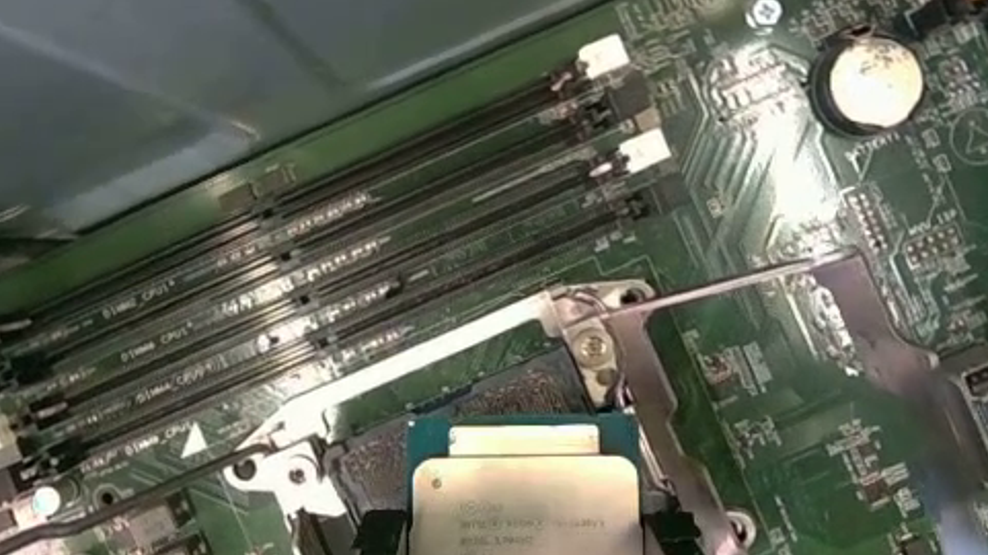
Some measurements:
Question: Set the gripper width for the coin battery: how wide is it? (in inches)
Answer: approx. 0.9 inches

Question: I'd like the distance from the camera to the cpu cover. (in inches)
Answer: approx. 7.1 inches

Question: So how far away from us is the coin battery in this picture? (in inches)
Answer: approx. 6.8 inches

